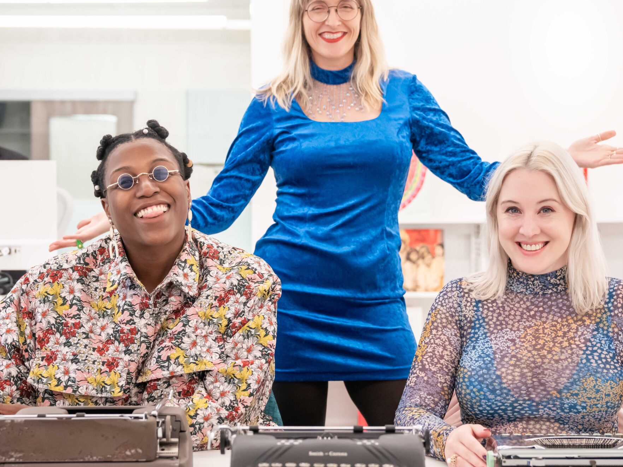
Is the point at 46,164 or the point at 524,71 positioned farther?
the point at 524,71

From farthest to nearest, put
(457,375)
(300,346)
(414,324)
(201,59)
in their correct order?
(201,59) → (414,324) → (300,346) → (457,375)

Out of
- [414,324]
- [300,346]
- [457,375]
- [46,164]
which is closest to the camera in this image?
[457,375]

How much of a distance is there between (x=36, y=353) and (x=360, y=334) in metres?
0.80

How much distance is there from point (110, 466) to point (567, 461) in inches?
29.0

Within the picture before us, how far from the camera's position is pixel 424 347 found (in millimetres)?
1675

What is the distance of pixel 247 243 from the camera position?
4729 mm

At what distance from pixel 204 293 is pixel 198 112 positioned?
10.9 ft

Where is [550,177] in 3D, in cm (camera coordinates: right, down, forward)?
(51, -12, 167)

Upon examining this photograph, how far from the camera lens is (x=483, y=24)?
435 cm

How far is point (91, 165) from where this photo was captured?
4897 millimetres

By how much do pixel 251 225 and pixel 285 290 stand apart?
259cm

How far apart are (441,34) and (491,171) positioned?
7.94 ft

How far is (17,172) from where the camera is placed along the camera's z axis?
279 cm

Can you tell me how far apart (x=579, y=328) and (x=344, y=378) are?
0.66m

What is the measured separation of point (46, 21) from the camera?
4.88 m

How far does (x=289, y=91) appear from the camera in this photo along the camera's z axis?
6.87 ft

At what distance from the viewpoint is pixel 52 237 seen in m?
2.89

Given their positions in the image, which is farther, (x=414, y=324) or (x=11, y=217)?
(x=414, y=324)

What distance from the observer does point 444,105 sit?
4.37 metres

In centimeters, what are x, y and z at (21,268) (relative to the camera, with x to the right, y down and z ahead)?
(-105, 13, 285)

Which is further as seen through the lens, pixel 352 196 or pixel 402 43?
pixel 402 43

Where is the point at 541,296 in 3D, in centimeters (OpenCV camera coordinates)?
(48, 13, 166)
